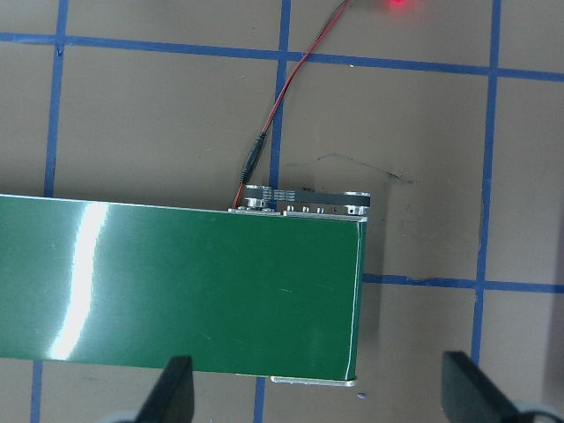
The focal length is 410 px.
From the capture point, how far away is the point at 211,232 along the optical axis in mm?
376

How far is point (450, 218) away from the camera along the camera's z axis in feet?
1.487

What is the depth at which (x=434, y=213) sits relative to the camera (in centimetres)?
45.3

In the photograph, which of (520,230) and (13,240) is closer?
(13,240)

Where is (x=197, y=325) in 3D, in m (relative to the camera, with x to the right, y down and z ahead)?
(-0.081, 0.106, 0.375)

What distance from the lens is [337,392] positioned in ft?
1.479

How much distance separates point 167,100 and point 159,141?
0.046 metres

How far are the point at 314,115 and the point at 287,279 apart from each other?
18.5 cm

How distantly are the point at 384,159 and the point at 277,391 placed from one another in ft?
0.924

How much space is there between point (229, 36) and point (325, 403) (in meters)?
0.416

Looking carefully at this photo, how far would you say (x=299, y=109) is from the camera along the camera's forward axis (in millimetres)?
447

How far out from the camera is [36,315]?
372mm

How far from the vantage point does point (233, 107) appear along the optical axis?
0.444 metres

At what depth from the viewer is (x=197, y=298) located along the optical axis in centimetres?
37.6

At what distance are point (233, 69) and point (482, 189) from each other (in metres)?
0.306

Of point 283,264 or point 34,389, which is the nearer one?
point 283,264

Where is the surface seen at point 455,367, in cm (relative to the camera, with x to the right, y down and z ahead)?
(5.6, 5.1, 13.3)

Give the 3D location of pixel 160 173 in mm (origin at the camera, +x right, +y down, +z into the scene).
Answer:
(-135, -41, 443)

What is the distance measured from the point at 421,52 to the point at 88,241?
1.301ft

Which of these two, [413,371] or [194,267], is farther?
[413,371]

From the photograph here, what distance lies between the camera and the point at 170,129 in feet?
1.452
